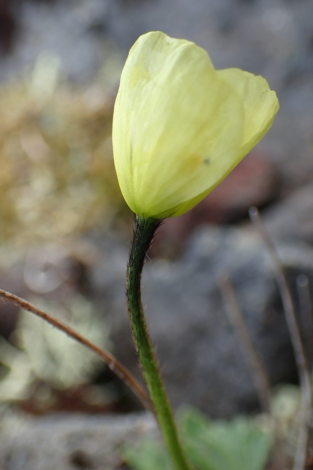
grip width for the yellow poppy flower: 0.9in
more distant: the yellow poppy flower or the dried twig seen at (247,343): The dried twig
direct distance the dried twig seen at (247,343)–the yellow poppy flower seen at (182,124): 2.5in
